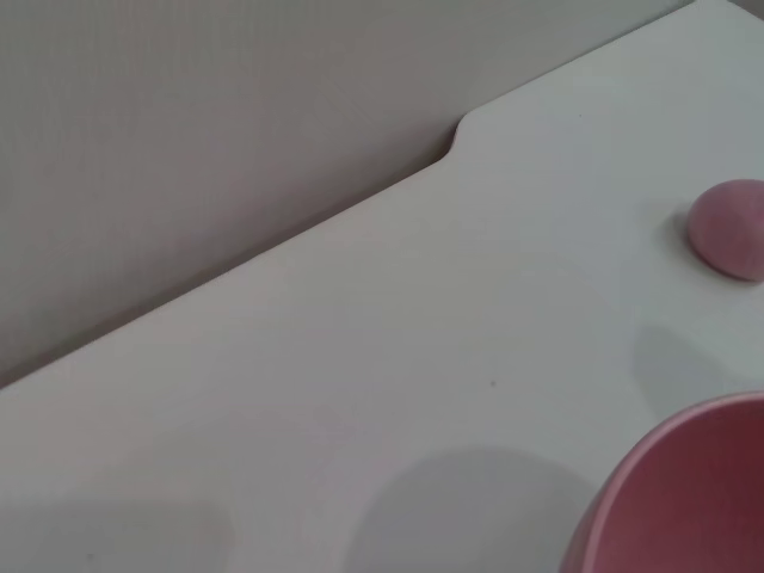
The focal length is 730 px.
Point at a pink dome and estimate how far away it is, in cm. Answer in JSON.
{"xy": [731, 230], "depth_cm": 44.1}
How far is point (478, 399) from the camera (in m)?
0.366
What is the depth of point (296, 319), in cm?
37.7
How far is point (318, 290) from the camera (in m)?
0.392
